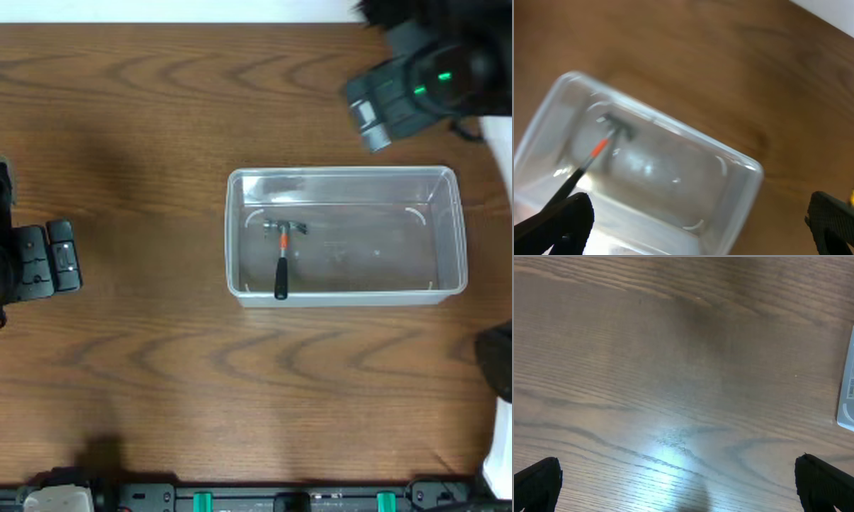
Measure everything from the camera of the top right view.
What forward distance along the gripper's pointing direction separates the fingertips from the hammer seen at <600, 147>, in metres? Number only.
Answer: 0.283
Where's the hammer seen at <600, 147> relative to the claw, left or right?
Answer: left
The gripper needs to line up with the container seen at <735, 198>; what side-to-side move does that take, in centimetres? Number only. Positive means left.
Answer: -7.3
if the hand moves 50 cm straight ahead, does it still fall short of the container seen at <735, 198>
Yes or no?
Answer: no
